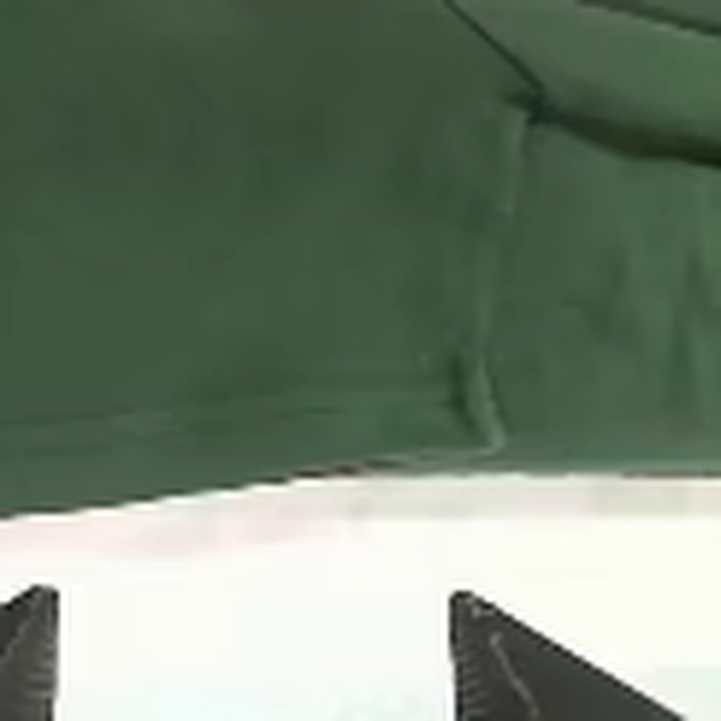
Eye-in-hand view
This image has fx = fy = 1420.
From the look of it, point column 26, row 387 is 29.2 cm from the camera.
The 3D distance between point column 162, row 316 and point column 664, row 32 comes to 15.8 cm.
The distance from the camera to point column 511, row 416 is 35.4 cm.
The real-world distance between point column 262, row 132 and point column 121, row 26 is approximately 3.9 cm.
The estimated distance from point column 26, row 387 to point column 511, row 416 is 12.4 cm.
